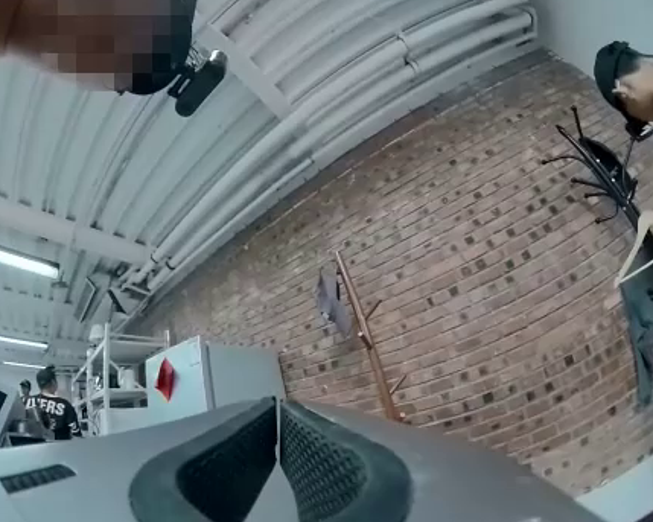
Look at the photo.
**Can you tell how far the spot at (460, 175) is from the camera (meters)?**
Roughly 1.14 metres.

**Please report the distance between the lens and the spot at (279, 362). Use meters.**
Roughly 1.24 metres.

**How much distance lies between the spot at (399, 356) and the spot at (321, 189), point to point (meters)?**
Around 1.11 metres, point to point.

